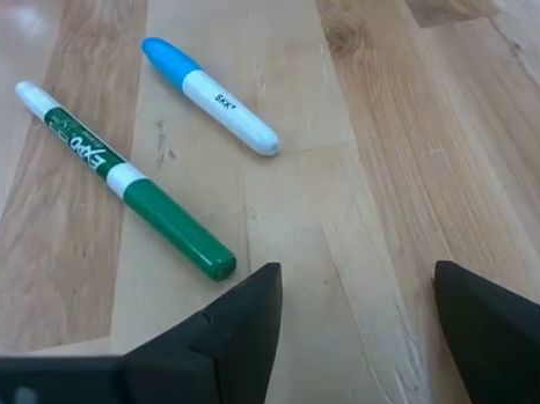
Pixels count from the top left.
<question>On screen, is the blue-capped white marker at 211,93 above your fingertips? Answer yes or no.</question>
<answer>yes</answer>
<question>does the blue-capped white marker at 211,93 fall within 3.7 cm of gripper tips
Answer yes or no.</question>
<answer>no</answer>
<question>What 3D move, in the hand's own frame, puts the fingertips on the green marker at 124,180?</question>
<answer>7.8 cm left, 2.1 cm up and 2.7 cm forward</answer>
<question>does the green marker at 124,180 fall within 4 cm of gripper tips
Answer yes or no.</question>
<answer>no</answer>
